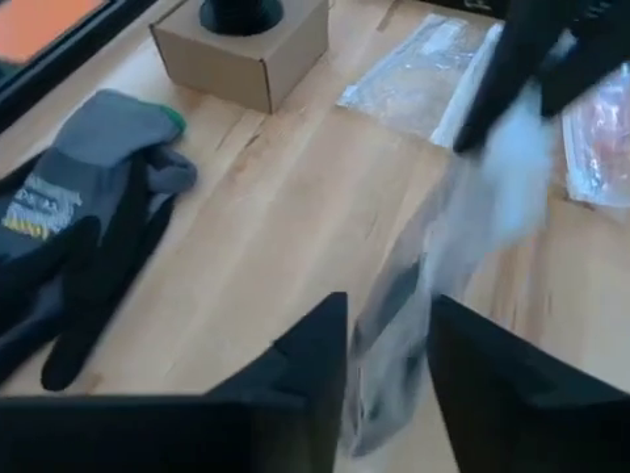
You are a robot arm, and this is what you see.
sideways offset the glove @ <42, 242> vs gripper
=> Left 0.205 m
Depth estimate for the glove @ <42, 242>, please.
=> 0.265 m
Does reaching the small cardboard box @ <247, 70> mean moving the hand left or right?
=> Left
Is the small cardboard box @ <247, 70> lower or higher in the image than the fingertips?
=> Higher
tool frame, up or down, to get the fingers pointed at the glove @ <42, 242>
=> Down
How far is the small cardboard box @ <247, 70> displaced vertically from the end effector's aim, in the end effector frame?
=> Up 0.067 m
